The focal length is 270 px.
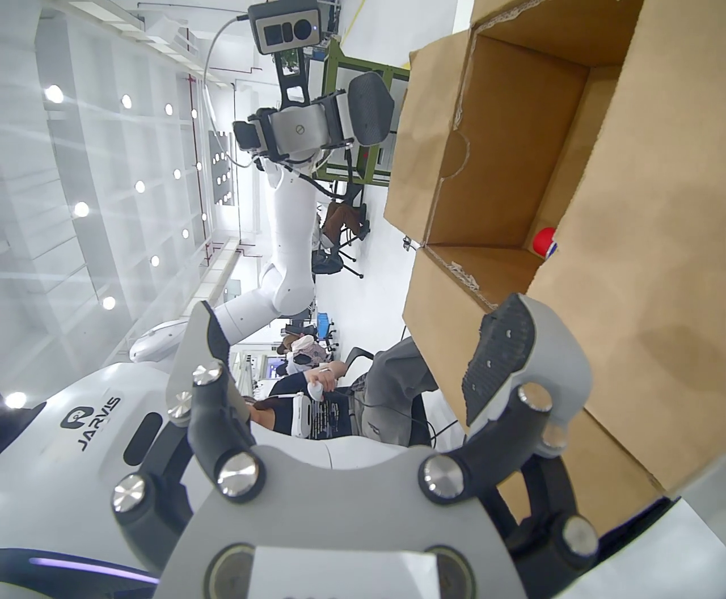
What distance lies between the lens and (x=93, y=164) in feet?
12.290

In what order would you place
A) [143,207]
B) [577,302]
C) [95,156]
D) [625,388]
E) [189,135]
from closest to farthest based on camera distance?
[625,388], [577,302], [95,156], [143,207], [189,135]

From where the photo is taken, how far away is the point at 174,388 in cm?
8.2

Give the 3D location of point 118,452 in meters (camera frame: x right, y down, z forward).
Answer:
(-0.274, 0.188, 0.283)

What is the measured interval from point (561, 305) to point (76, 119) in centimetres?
575.5

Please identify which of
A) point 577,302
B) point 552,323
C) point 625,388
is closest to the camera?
point 552,323

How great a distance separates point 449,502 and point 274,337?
19.901 ft

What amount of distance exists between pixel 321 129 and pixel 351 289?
3500mm

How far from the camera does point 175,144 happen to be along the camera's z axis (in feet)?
17.521

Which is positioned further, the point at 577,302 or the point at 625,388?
the point at 577,302

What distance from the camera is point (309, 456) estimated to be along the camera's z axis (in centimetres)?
42.4

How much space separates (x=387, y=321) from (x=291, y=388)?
1544 millimetres

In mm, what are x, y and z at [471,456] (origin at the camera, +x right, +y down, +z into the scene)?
(26, 39, 61)

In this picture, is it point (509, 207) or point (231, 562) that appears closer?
point (231, 562)

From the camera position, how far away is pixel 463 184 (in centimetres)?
33.4

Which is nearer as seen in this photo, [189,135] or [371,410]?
[371,410]

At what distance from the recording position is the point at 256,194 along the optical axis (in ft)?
18.774

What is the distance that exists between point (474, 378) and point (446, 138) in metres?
0.301

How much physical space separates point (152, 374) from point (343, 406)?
89.6cm

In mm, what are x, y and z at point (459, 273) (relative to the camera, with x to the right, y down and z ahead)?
(109, -15, 294)

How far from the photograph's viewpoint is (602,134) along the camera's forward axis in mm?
131

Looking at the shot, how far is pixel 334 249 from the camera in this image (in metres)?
3.321

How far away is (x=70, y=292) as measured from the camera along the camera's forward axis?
3.615m
